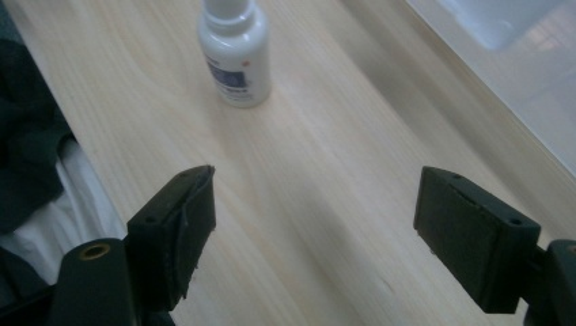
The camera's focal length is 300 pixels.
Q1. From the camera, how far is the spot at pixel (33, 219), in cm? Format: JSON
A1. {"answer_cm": 20.9}

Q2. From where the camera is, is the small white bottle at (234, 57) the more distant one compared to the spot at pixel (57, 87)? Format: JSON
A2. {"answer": false}

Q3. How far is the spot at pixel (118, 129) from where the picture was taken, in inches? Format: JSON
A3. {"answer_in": 6.4}

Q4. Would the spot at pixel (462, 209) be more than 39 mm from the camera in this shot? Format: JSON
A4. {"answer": true}

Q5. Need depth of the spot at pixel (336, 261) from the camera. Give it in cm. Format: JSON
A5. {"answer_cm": 14.7}

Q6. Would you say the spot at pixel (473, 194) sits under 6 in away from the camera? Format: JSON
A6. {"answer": true}

